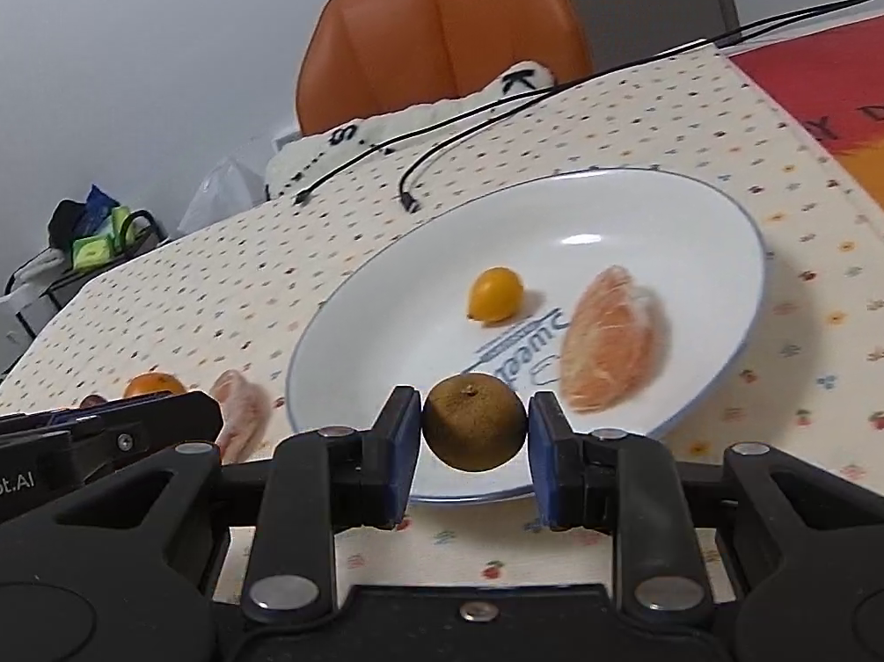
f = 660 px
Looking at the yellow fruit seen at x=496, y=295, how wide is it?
Approx. 2.5 centimetres.

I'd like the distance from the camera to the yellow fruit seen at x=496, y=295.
Approx. 30.7 centimetres.

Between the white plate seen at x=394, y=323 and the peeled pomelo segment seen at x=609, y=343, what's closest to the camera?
The peeled pomelo segment.

